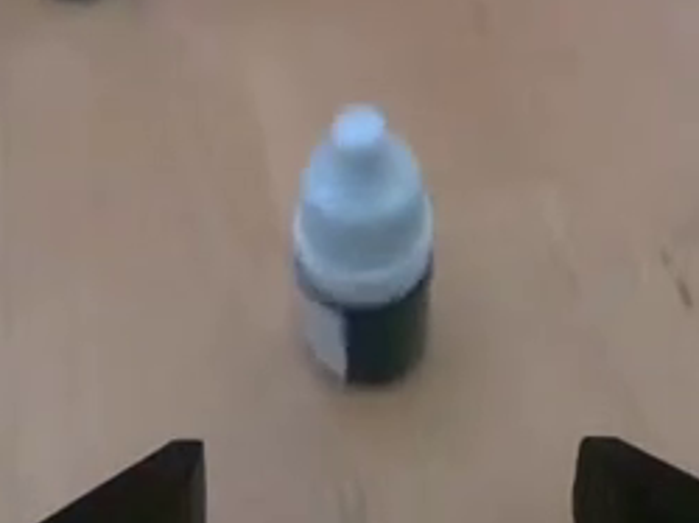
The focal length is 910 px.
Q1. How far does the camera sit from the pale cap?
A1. 4 inches

